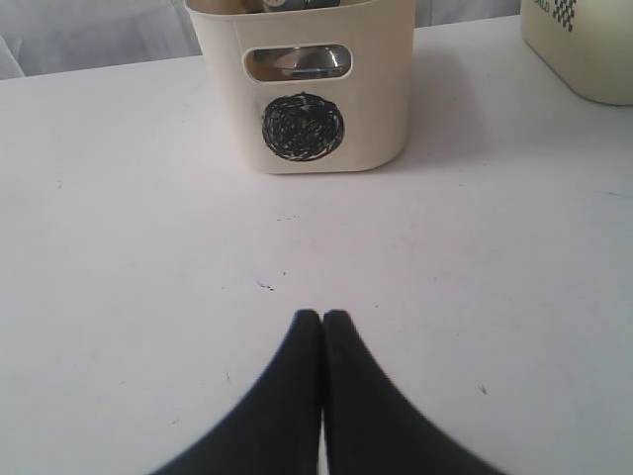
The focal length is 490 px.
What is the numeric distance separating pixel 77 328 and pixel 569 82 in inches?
19.41

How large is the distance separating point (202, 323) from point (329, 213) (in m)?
0.133

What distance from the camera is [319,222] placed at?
14.99 inches

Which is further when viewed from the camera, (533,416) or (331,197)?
(331,197)

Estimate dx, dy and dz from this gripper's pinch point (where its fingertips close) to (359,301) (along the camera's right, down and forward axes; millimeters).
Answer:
(27, 23, 193)

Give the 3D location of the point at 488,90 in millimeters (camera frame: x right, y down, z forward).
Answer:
(183, -132, 517)

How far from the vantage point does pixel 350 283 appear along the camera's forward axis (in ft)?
1.068

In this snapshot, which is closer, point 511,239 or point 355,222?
point 511,239

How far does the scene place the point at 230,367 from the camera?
0.284m

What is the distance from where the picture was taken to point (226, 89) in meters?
0.379

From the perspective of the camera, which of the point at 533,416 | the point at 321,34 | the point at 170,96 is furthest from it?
the point at 170,96

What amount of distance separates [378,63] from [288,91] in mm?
70

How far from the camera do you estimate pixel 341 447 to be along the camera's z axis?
6.7 cm

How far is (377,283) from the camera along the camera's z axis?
0.323 metres

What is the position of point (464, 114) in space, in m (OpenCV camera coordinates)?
(0.148, -0.100, 0.484)

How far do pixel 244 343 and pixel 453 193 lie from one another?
203mm

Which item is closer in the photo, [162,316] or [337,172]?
[162,316]

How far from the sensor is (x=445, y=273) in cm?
32.3

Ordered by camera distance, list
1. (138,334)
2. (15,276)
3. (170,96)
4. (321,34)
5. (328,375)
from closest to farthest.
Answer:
(328,375) < (138,334) < (321,34) < (15,276) < (170,96)

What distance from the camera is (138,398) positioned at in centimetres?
27.4

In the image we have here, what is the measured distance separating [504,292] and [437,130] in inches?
8.18

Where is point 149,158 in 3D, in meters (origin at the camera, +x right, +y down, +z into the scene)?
(-0.164, -0.057, 0.487)

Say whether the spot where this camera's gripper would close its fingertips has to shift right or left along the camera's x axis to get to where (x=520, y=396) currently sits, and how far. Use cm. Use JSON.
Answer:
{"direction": "right", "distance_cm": 10.3}

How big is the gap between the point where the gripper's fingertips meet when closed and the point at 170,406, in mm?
184

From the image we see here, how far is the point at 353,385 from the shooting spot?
82 mm

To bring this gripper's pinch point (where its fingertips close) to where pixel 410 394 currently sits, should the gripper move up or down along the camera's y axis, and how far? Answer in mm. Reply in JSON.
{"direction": "down", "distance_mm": 62}

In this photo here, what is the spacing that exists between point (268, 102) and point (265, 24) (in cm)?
6.2
